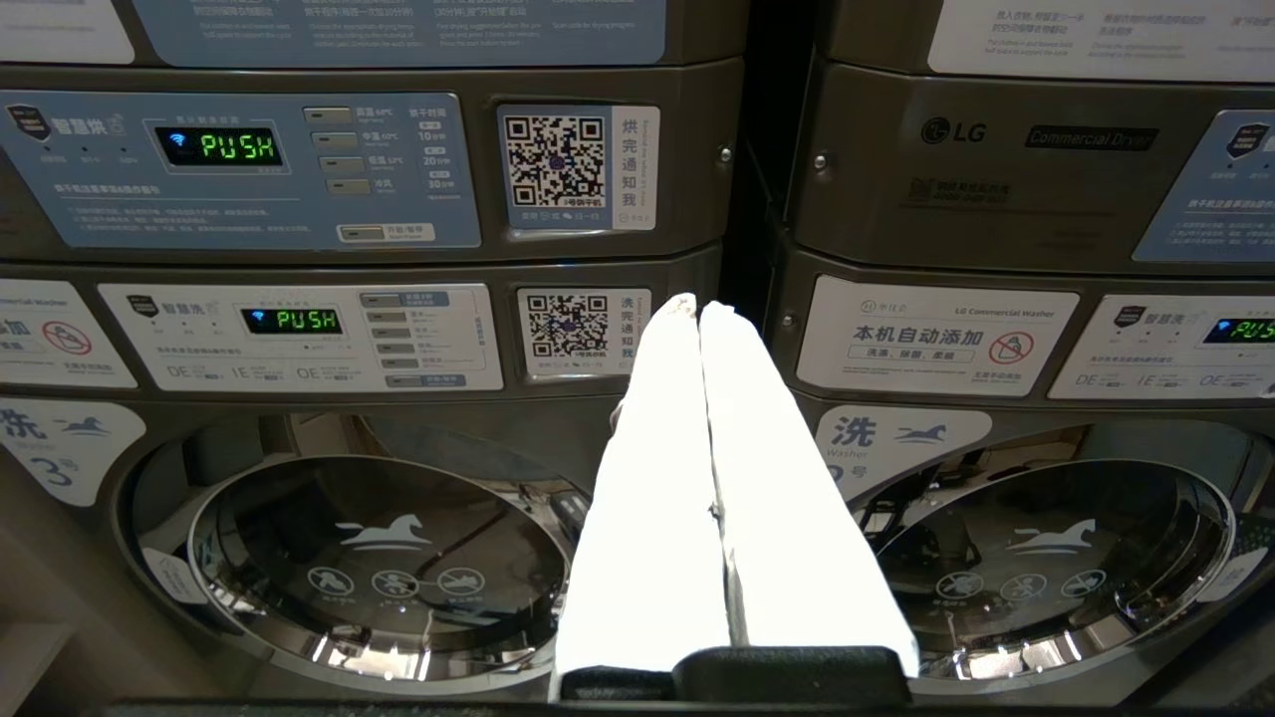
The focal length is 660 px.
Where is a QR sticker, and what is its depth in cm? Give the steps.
Pixel: (555, 142)
Edges: (508, 161), (606, 161)
Apparent span = 606 - 508 = 98 px
Physical span: about 6.1 cm
Depth = focal length * physical span / apparent span = 660 * 6.1 / 98 = 41.1 cm
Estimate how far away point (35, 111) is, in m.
0.385
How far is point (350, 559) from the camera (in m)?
0.725
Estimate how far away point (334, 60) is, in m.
0.367
